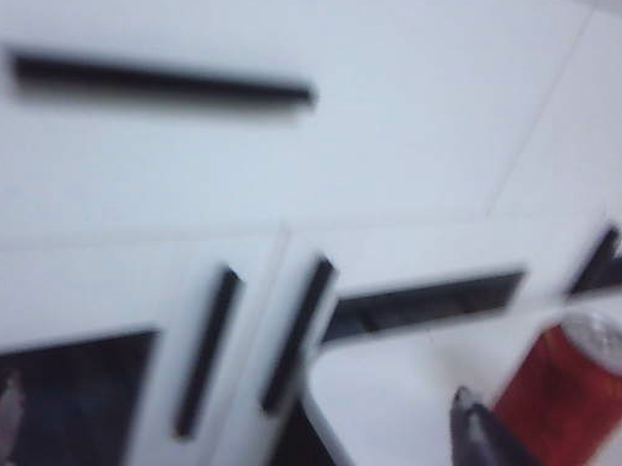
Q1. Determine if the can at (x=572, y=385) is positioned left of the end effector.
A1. nope

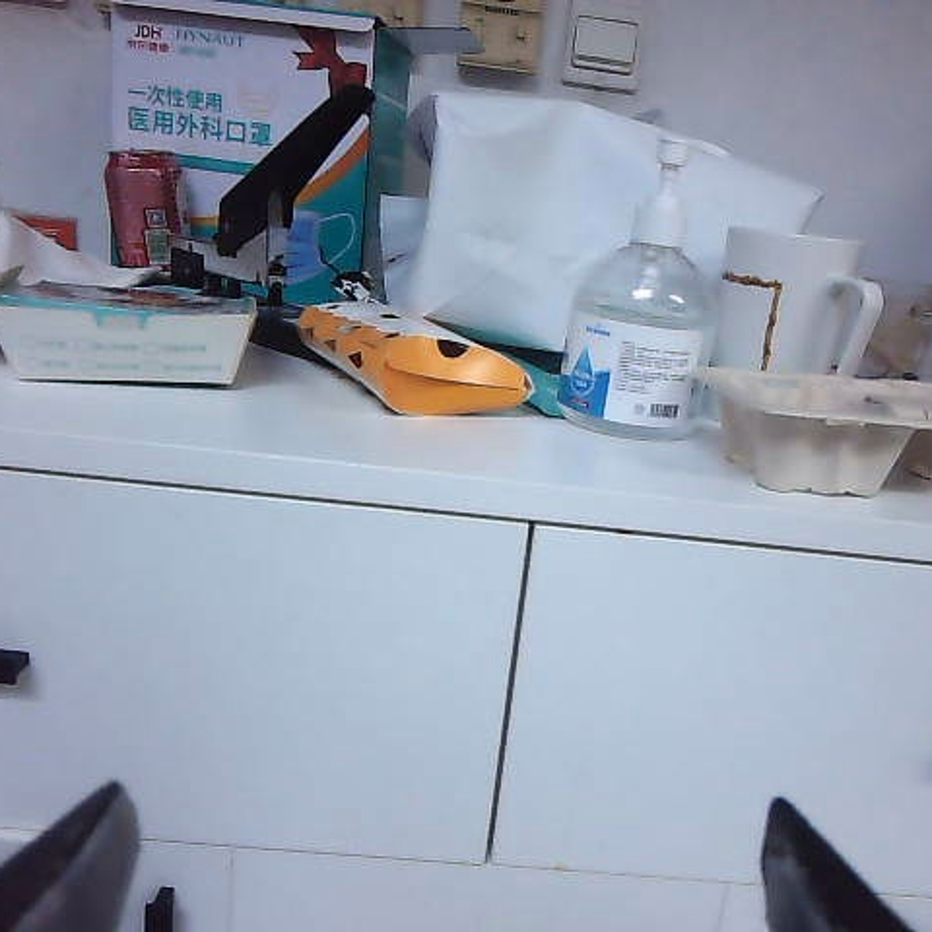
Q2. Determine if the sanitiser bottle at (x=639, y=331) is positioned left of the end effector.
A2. nope

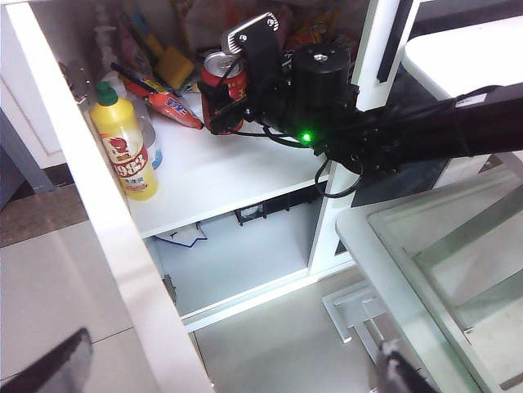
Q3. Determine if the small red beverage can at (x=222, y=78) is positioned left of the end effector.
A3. yep

